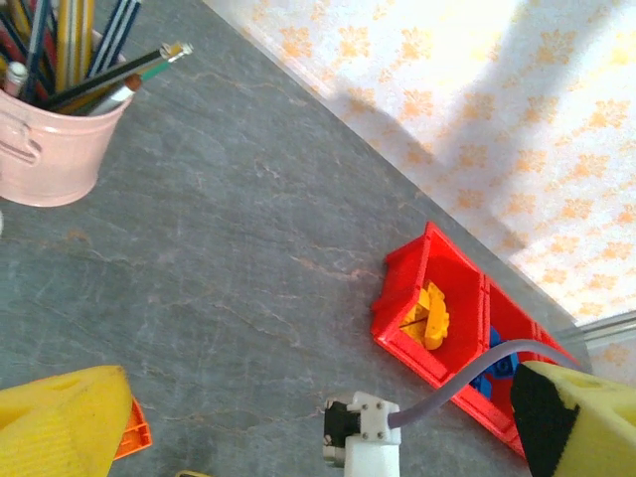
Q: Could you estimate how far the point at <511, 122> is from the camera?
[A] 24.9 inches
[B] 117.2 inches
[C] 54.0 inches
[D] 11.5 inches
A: A
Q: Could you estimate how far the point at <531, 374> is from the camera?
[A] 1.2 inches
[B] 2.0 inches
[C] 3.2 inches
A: C
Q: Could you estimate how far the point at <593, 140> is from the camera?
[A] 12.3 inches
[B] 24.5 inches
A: B
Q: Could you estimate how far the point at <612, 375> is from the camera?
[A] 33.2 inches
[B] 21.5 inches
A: A
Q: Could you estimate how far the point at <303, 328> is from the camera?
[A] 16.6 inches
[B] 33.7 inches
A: A
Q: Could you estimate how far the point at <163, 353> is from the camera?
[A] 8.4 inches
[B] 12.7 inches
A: B
